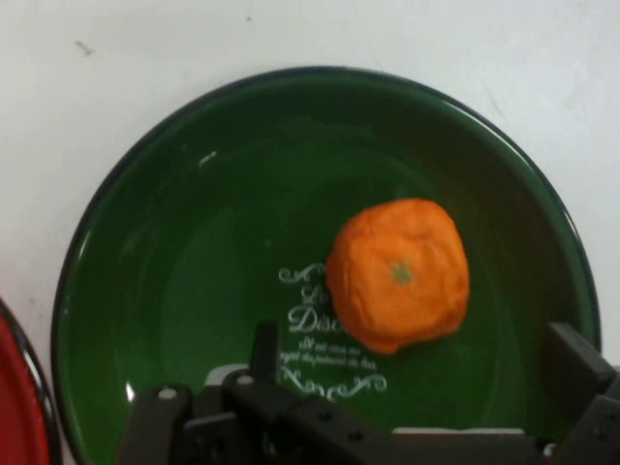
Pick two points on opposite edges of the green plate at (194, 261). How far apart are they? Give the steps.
Real size ≈ 22.0 cm
Opposite edges: (61, 275), (579, 243)
Size in the image = sqrt((579 - 61)^2 + (275 - 243)^2) = 519 px
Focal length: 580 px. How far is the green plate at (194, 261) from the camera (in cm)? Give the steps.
Distance = focal length * real size / size in the image = 580 * 22.0 / 519 = 24.6 cm
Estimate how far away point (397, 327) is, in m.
0.23
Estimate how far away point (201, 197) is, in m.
0.27
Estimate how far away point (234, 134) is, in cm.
26.8
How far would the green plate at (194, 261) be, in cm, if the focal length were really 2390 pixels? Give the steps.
Distance = focal length * real size / size in the image = 2390 * 22.0 / 519 = 101.3 cm
